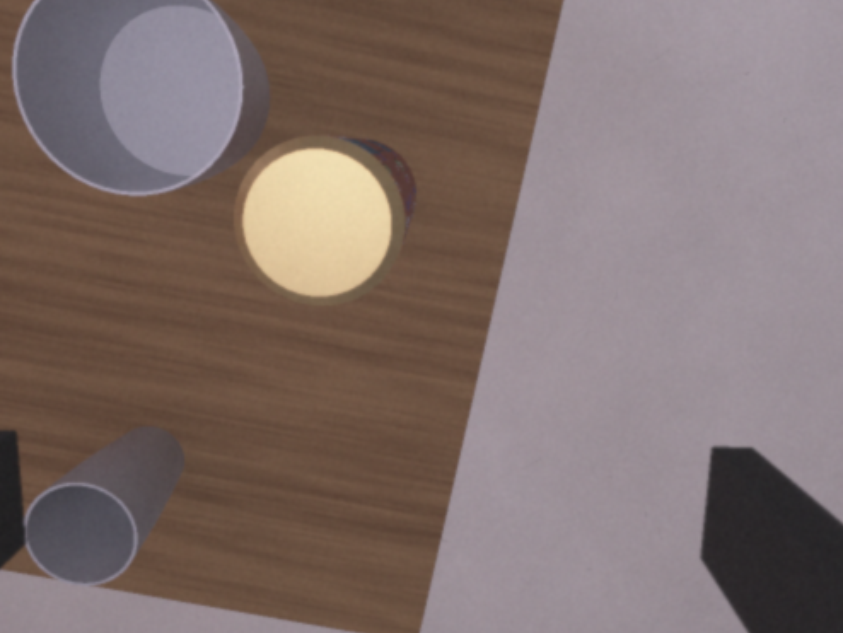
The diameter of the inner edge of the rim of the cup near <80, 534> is 4.6 centimetres.
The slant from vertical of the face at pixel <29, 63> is 1°.
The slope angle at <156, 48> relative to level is 0°.
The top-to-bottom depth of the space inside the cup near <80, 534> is 6.9 centimetres.
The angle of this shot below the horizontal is 76°.
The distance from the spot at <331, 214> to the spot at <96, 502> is 23.3 centimetres.
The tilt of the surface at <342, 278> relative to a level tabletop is 0°.
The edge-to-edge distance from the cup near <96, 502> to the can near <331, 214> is 13.1 centimetres.
